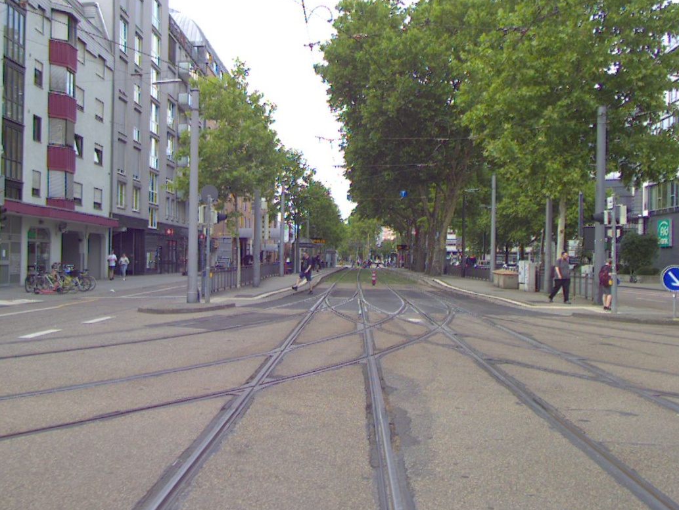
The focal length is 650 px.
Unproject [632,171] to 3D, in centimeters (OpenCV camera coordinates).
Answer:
(1177, -329, 2845)

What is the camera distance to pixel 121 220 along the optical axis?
148 feet

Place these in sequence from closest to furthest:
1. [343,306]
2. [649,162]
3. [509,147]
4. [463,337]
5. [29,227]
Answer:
[463,337]
[343,306]
[509,147]
[649,162]
[29,227]

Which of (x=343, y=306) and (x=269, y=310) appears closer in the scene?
(x=269, y=310)

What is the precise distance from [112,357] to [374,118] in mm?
35598

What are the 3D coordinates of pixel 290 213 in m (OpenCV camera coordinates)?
(-4.17, -3.34, 53.89)

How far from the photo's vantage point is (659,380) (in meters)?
8.64

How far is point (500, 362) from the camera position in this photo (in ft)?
31.4

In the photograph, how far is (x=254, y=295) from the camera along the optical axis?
2214cm

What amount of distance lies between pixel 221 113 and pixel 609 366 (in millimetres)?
20668

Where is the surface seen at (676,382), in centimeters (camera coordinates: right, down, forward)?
(398, 146, 845)

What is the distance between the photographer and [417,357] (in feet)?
31.8

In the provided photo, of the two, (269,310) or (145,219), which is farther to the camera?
(145,219)

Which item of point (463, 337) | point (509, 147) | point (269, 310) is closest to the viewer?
point (463, 337)

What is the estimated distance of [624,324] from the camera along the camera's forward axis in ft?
52.4

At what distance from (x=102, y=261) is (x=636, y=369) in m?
37.9

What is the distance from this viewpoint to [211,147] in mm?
25709

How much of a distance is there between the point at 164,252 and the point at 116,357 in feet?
165

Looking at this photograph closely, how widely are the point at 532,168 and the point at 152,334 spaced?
68.1ft

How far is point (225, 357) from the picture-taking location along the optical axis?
29.1 ft

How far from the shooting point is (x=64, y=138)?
111 feet

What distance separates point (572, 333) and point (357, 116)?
36.3 meters

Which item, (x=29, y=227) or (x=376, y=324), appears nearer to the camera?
(x=376, y=324)
